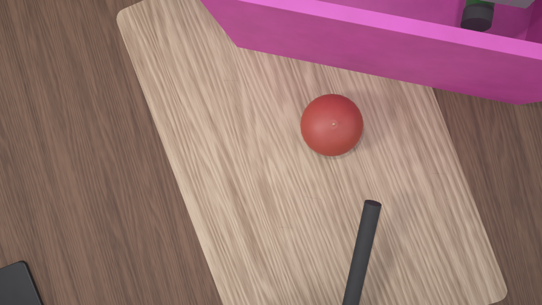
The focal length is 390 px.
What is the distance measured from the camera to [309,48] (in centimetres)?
47.8

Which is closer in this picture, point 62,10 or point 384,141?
point 384,141

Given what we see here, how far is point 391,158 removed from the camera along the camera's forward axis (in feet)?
1.828

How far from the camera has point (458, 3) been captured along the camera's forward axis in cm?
53.7

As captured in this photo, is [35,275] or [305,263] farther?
[35,275]

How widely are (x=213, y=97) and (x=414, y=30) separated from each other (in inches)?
12.64

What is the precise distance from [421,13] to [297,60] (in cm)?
18.2

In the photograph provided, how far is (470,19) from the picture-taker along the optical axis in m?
0.410

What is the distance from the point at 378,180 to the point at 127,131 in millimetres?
382

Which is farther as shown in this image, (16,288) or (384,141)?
(16,288)

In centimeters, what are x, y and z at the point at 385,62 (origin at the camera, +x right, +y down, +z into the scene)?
(13.5, -10.6, 46.3)

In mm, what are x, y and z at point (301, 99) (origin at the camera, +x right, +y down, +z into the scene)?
(44, -77, 566)

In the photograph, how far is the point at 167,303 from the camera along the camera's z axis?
599 millimetres

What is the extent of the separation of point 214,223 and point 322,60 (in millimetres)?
283

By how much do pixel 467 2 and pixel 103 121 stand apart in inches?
20.19

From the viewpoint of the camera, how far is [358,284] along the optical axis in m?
0.514

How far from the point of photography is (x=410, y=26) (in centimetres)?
33.6

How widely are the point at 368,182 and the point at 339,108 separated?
5.27 inches

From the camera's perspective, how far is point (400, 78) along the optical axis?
0.538 m

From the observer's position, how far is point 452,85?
1.664 feet

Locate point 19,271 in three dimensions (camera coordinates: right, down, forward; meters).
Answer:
(-0.394, 0.186, 0.611)
